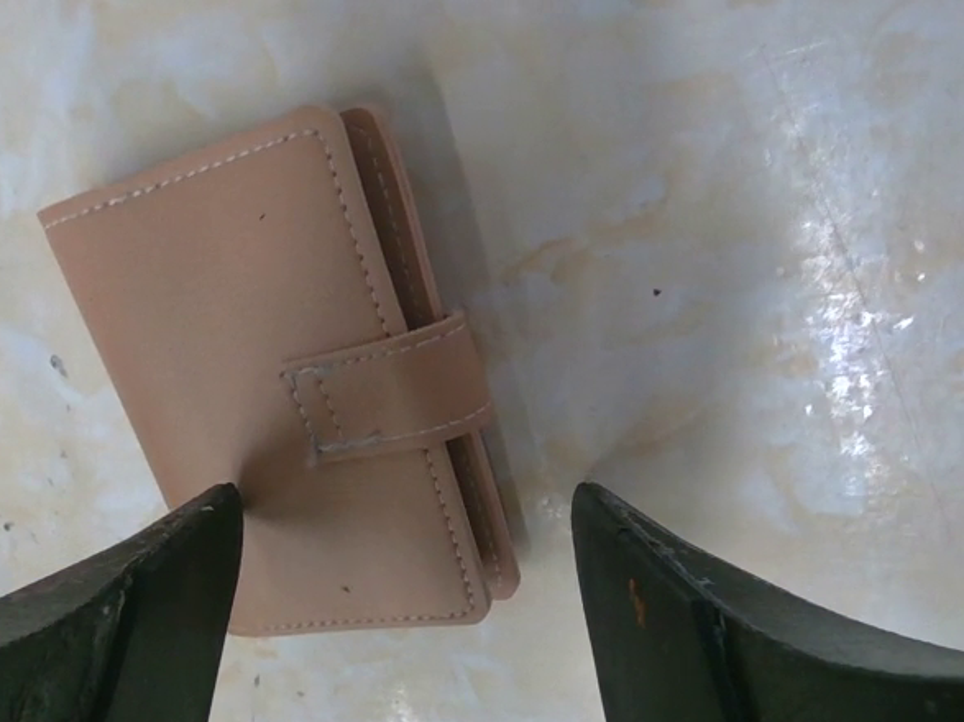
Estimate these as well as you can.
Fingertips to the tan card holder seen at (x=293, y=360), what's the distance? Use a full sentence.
From the end effector fingertips to the tan card holder seen at (x=293, y=360) it is 3.7 cm.

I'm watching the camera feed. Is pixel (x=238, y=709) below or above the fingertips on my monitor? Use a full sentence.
In the 2D image, pixel (x=238, y=709) is below the fingertips.

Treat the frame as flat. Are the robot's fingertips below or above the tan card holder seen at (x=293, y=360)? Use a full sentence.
The robot's fingertips appear below the tan card holder seen at (x=293, y=360) in the frame.

